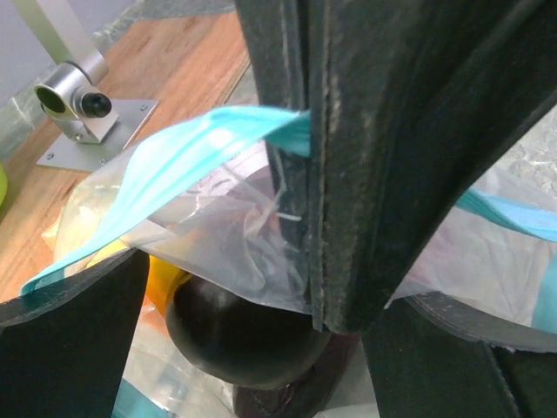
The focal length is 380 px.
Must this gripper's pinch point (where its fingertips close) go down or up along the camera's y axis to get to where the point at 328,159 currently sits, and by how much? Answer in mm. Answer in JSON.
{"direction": "up", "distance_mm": 24}

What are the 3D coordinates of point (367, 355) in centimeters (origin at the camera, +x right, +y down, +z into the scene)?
(2.9, 4.8, 12.4)

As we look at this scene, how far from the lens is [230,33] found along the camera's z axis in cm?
43.3

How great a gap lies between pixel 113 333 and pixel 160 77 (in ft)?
1.177

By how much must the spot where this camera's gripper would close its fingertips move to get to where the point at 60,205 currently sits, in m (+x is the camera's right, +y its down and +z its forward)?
(-0.181, -0.021, 0.174)

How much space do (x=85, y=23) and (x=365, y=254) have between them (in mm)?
665

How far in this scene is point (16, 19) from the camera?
493 mm

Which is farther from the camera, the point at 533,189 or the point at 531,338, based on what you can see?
the point at 533,189

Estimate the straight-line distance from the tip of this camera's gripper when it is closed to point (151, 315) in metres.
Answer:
0.133

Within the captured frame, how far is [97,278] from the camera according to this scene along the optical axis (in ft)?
0.336

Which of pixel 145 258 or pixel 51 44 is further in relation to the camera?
pixel 51 44

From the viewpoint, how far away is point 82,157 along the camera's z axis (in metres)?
0.353

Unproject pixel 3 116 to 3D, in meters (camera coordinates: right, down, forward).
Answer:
(-0.367, -0.123, 0.482)

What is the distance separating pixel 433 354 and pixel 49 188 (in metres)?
0.364

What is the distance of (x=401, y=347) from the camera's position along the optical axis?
9.5cm

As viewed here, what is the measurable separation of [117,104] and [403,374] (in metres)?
0.394

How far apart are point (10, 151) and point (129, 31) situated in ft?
0.743

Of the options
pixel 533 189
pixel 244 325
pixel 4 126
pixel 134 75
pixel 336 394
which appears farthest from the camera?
pixel 4 126

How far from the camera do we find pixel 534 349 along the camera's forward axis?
5.0 cm

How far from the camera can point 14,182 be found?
36.1 cm

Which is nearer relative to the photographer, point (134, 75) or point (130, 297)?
point (130, 297)

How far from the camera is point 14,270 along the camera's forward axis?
28.9 centimetres

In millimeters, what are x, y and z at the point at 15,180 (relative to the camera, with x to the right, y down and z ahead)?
(-264, -28, 363)

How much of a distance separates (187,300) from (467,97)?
0.114 metres

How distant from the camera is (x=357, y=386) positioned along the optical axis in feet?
0.644

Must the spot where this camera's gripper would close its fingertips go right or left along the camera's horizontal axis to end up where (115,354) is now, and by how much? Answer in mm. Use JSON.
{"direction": "left", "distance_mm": 39}

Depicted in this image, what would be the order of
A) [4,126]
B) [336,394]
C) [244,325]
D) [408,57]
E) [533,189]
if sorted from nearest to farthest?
[408,57], [244,325], [336,394], [533,189], [4,126]
